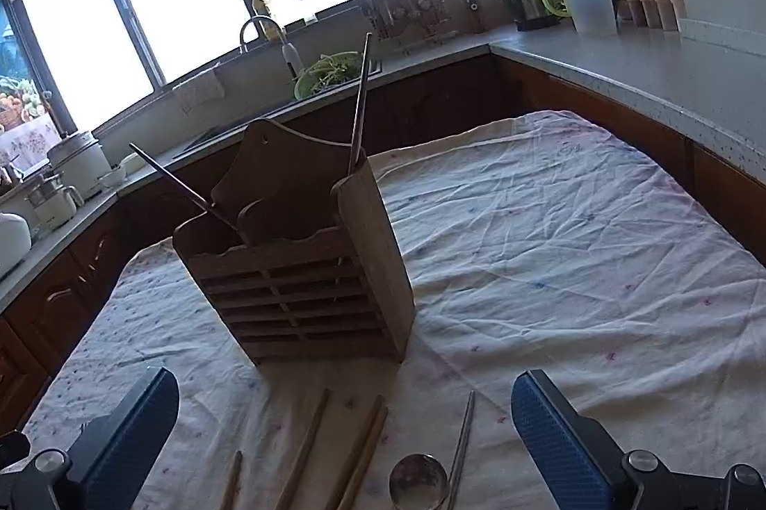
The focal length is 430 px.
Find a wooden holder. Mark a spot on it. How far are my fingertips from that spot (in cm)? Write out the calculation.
Where the fingertips would meet: pixel (345, 368), depth ≈ 12.9 cm
Wooden holder: pixel (315, 279), depth ≈ 28.6 cm
Ahead = object depth - fingertip depth = 28.6 - 12.9 = 15.7 cm
Right of the fingertips ≈ -1.8 cm
Down from the fingertips ≈ -1.7 cm
Total distance = √(ahead² + right² + down²) = √(15.7² + (-1.8)² + (-1.7)²) = 15.9 cm
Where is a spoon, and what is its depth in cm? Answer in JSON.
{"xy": [420, 480], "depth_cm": 21.0}
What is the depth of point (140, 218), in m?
1.534
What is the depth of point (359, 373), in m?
0.312
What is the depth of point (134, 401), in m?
0.091
